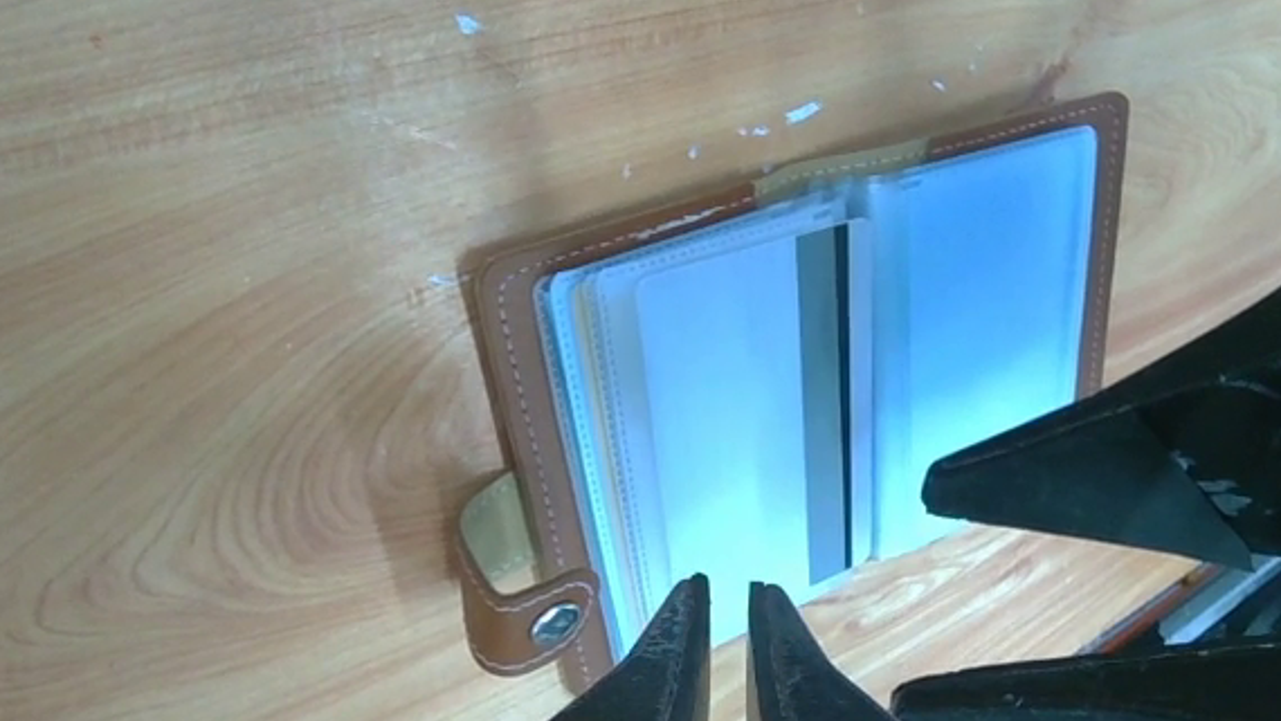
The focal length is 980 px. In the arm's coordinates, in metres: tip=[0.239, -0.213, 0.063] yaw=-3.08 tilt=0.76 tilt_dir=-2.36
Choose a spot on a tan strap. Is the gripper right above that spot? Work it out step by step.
Tan strap: pixel (531, 623)
Where the gripper would land: (574, 488)
Error right in the image ≈ -0.020 m
Error up in the image ≈ -0.013 m
Image right, in the arm's axes = (cos(yaw), sin(yaw)) = (cos(-3.08), sin(-3.08)) = (-0.998, -0.062)
Image up, in the arm's axes = (-sin(yaw), cos(yaw)) = (0.062, -0.998)
Move = error right · image right + error up · image up = -0.020 · (-0.998, -0.062) + (-0.013) · (0.062, -0.998) = (0.019, 0.014) m
New position = tip + move = (0.239, -0.213) + (0.019, 0.014) = (0.258, -0.199) m
Distance to move = √(0.019² + 0.014²) = 0.024 m
Lined up (within 0.02 m)? 0.024 ≥ 0.02, so no
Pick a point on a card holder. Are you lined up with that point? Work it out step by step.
Card holder: pixel (722, 432)
Where the gripper would land: (574, 488)
Error right in the image ≈ 0.031 m
Error up in the image ≈ 0.006 m
Image right, in the arm's axes = (cos(yaw), sin(yaw)) = (cos(-3.08), sin(-3.08)) = (-0.998, -0.062)
Image up, in the arm's axes = (-sin(yaw), cos(yaw)) = (0.062, -0.998)
Move = error right · image right + error up · image up = 0.031 · (-0.998, -0.062) + 0.006 · (0.062, -0.998) = (-0.031, -0.008) m
New position = tip + move = (0.239, -0.213) + (-0.031, -0.008) = (0.208, -0.221) m
Distance to move = √((-0.031)² + (-0.008)²) = 0.032 m
Lined up (within 0.02 m)? 0.032 ≥ 0.02, so no
